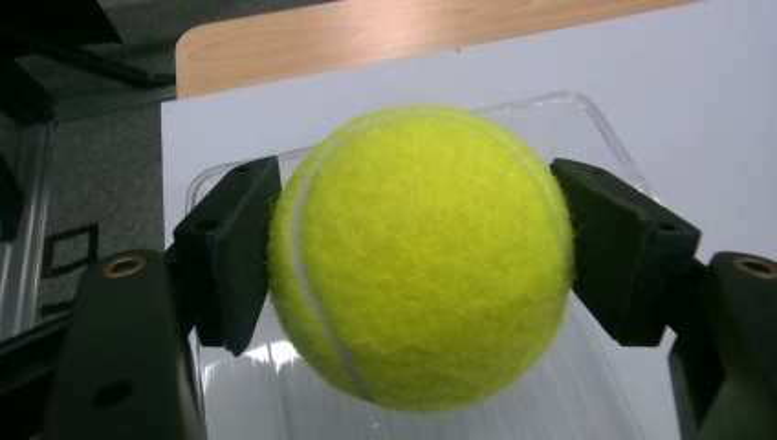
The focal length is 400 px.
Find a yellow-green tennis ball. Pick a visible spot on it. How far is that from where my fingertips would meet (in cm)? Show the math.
Where the fingertips would meet: at (405, 202), depth ≈ 10.8 cm
Yellow-green tennis ball: at (422, 233), depth ≈ 7.8 cm
Forward = object depth - fingertip depth = 7.8 - 10.8 = -3.0 cm
Right of the fingertips ≈ 0.2 cm
Down from the fingertips ≈ 0.7 cm
Total distance = √(forward² + right² + down²) = √((-3.0)² + 0.2² + 0.7²) = 3.1 cm
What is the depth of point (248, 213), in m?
0.086
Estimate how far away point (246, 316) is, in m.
0.085
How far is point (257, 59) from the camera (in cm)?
30.7
